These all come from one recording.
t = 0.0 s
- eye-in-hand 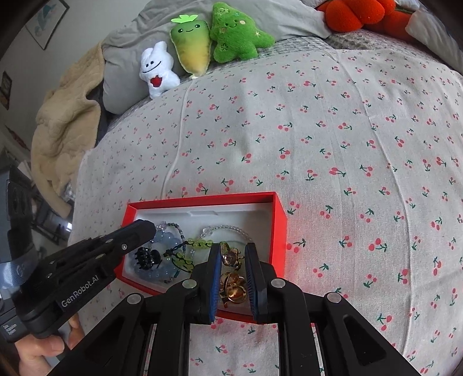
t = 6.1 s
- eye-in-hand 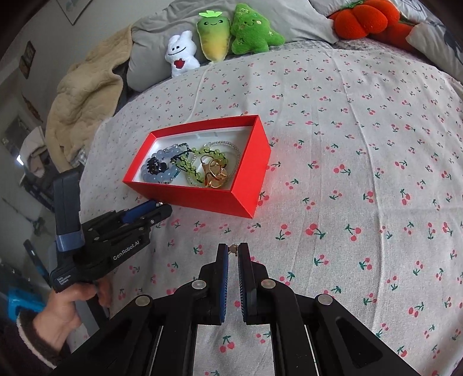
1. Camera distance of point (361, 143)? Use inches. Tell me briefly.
That's 6.8 inches.
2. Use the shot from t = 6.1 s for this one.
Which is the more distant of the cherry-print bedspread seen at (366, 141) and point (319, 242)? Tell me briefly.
The cherry-print bedspread seen at (366, 141) is farther.
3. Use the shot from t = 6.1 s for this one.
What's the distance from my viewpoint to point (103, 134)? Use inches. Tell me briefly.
It's 23.0 inches away.
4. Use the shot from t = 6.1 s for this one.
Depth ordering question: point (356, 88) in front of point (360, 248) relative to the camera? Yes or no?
No
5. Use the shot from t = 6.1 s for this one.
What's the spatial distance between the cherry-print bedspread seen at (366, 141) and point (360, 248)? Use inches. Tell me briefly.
About 5.1 inches, straight-line.
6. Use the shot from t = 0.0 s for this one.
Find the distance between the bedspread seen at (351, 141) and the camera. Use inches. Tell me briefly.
It's roughly 7.1 inches from the lens.
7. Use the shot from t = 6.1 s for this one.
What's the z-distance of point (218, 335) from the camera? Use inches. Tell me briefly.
Close to 4.8 inches.
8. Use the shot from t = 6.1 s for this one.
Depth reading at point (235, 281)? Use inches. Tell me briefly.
Roughly 5.8 inches from the viewpoint.
